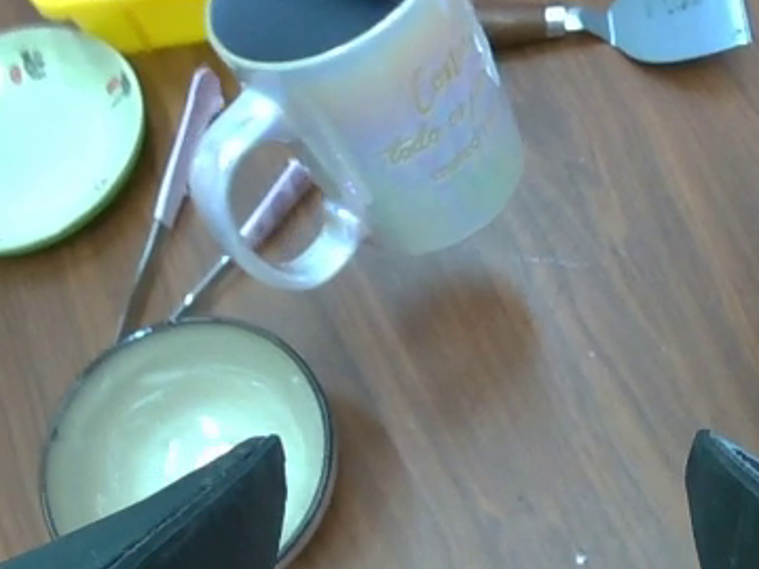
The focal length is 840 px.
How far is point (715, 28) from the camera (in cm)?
46.9
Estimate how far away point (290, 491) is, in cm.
39.2
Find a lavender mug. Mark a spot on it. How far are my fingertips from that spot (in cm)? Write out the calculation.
Where the fingertips would meet: pixel (482, 454), depth ≈ 14.9 cm
Lavender mug: pixel (381, 85), depth ≈ 26.8 cm
Forward = object depth - fingertip depth = 26.8 - 14.9 = 11.9 cm
Right of the fingertips ≈ -3.4 cm
Down from the fingertips ≈ -10.4 cm
Distance = √(forward² + right² + down²) = √(11.9² + (-3.4)² + (-10.4)²) = 16.2 cm
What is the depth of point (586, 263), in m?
0.456
